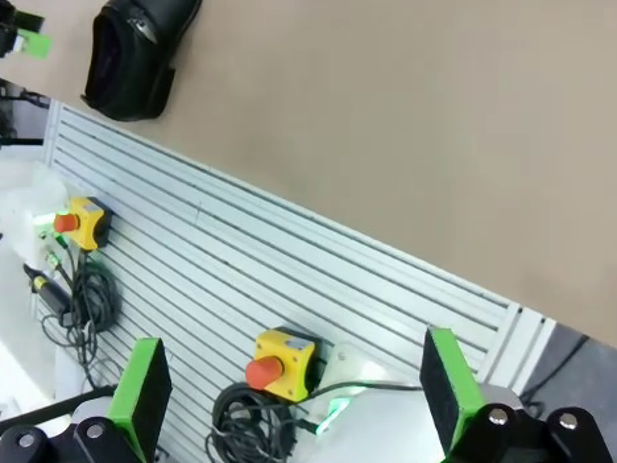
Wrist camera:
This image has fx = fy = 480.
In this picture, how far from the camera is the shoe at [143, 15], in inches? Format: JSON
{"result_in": 19.2}

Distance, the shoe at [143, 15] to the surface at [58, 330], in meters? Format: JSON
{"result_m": 0.814}

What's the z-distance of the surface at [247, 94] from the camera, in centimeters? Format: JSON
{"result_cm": 50.6}

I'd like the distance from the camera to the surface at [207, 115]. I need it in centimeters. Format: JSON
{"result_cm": 53.9}

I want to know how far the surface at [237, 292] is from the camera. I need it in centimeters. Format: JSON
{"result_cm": 72.5}

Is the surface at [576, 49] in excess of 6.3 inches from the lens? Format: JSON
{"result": true}

